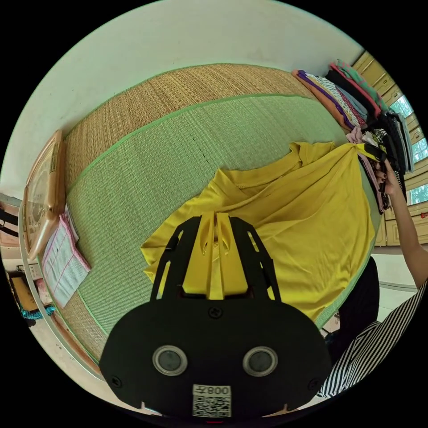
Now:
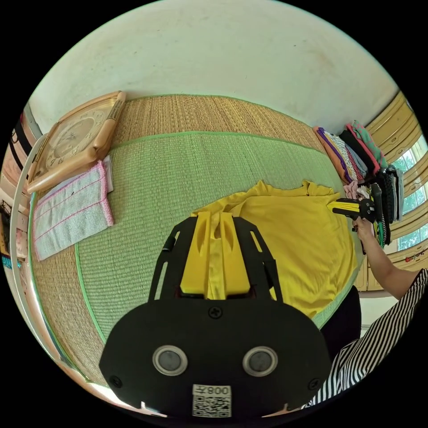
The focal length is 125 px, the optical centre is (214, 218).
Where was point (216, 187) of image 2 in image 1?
[160, 199]
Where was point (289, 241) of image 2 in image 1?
[274, 240]
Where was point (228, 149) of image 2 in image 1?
[169, 138]
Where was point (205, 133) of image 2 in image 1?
[139, 131]
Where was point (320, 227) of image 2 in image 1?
[322, 202]
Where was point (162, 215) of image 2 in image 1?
[118, 251]
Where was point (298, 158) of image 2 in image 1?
[278, 112]
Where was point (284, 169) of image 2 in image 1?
[258, 134]
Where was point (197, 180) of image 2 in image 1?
[138, 199]
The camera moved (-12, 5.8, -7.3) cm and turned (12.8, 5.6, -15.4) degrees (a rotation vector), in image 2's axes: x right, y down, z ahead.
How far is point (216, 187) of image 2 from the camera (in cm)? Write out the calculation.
Same point in image 1: (160, 199)
Lens distortion: small
With the camera's turn undone = (160, 199) rotated by (-12.8, -5.6, 15.4) degrees = (150, 211)
Disparity in x = 150 - 216 = -66 px
Pixels from centre = 150 - 214 = -64 px
Depth = (focal length * move right - pixels from centre * move ahead) / disparity = (125 * (-12) - (-64) * (-7.3)) / (-66) = (-1500 - 467.2) / (-66) = -1967.2 / (-66) = 29.8 cm
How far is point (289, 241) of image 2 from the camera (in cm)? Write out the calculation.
Same point in image 1: (274, 240)
Lens distortion: too large to triangulate
Depth ≈ 28.9 cm
